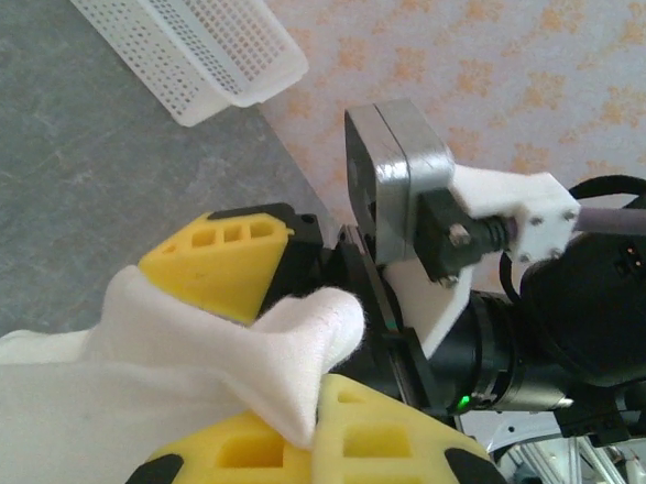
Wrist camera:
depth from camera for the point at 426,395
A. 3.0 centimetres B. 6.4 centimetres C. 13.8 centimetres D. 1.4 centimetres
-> C
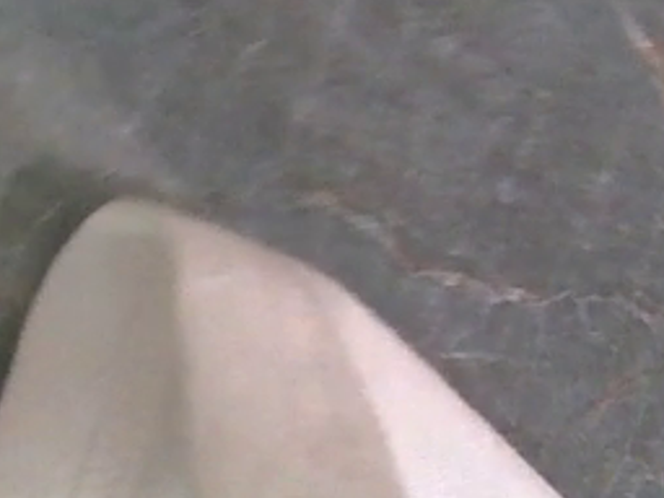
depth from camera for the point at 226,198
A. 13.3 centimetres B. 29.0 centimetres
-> A
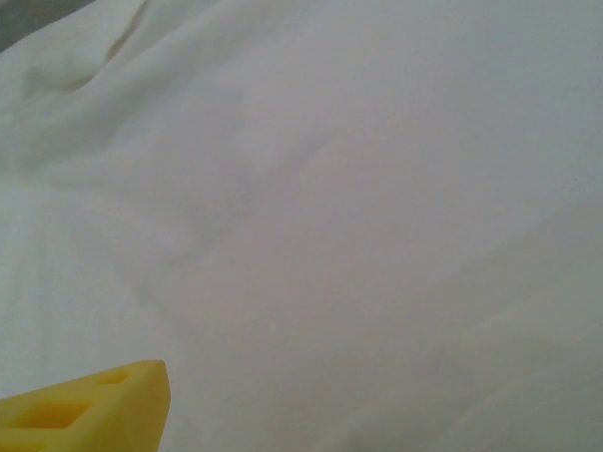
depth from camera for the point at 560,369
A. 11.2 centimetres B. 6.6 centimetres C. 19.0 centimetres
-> A
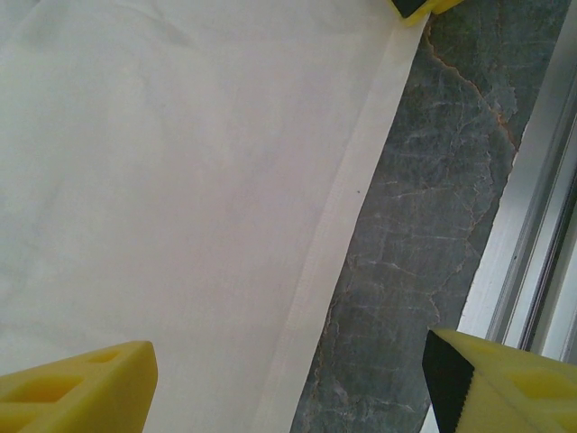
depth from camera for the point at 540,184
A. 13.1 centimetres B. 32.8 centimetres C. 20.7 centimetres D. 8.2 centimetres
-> C
